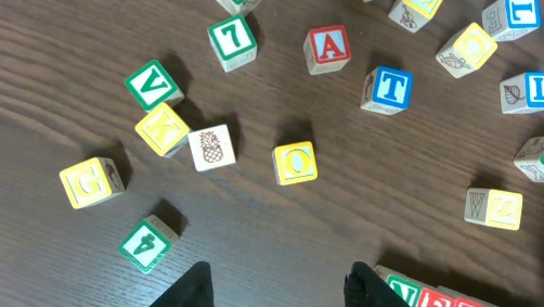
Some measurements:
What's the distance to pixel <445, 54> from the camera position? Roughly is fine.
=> 30 cm
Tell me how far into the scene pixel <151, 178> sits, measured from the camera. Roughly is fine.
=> 29 cm
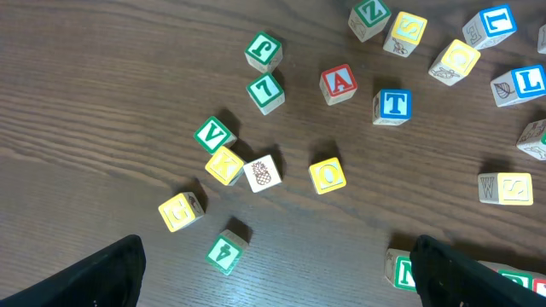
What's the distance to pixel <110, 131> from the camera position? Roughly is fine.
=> 33 cm
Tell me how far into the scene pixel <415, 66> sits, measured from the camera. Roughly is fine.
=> 31 cm
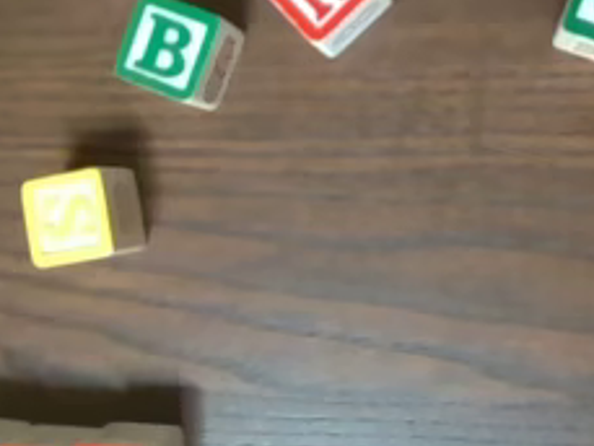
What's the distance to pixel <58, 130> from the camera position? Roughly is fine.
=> 32 cm
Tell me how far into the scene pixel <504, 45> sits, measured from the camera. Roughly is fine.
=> 28 cm
